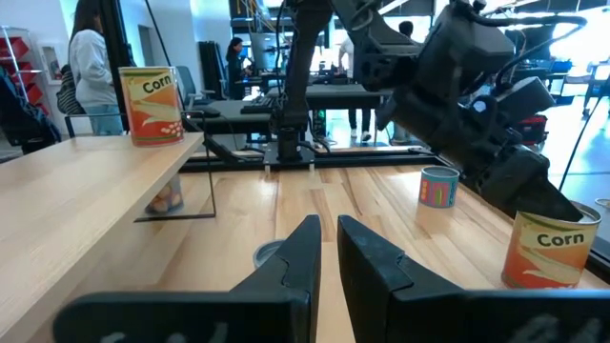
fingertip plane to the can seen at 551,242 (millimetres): 170
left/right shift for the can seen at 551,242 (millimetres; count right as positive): 240
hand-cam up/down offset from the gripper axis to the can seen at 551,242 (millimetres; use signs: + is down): 120
